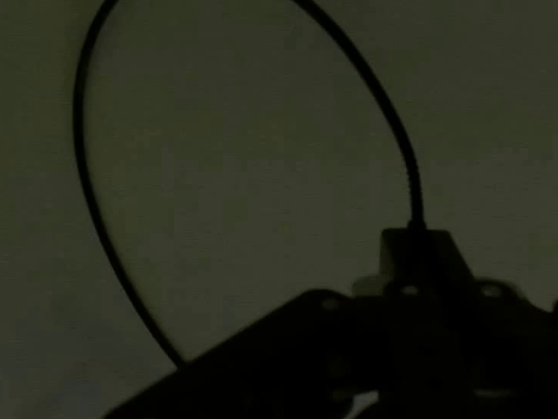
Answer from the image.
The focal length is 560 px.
Which is further into the scene, the spot at pixel 275,25 or the spot at pixel 74,379? the spot at pixel 74,379
Compare the depth of the spot at pixel 180,241 and the spot at pixel 531,37; which is closer to the camera? the spot at pixel 531,37
Of the spot at pixel 308,169 and the spot at pixel 56,210, which has the smaller depth? the spot at pixel 308,169
what is distance of the spot at pixel 83,82 to the camera
Use cm. 24.2 cm
